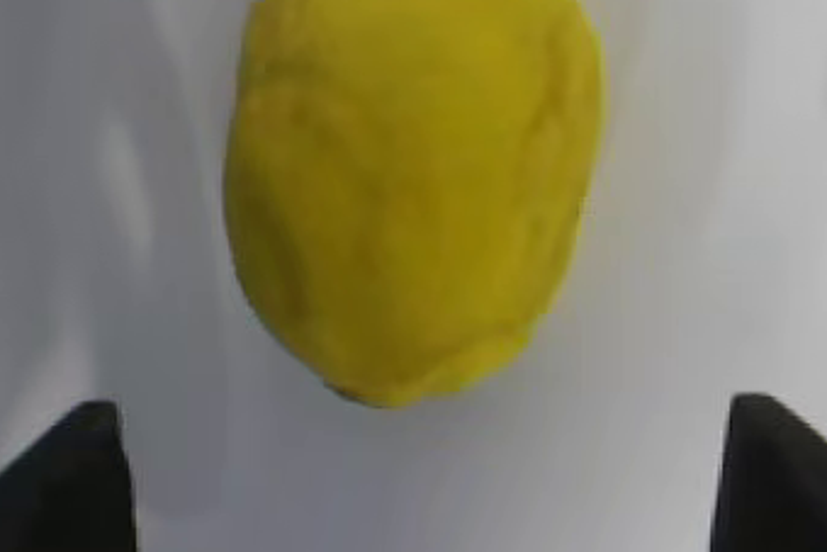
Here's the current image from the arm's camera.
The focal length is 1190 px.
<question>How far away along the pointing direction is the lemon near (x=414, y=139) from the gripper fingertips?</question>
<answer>32 mm.</answer>
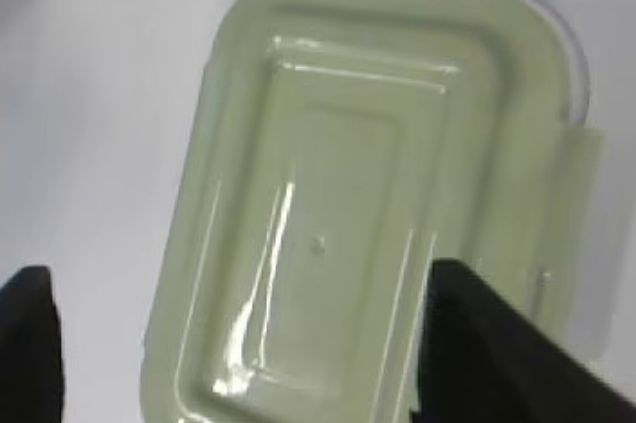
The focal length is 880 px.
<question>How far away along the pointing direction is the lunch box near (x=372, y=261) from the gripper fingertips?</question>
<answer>84 mm.</answer>
